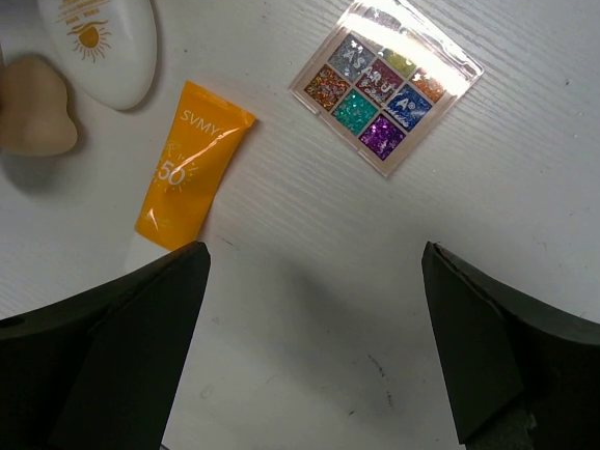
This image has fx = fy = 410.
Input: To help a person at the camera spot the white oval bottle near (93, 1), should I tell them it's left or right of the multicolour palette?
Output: Left
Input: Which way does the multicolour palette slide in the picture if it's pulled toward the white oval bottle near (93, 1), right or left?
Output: Left
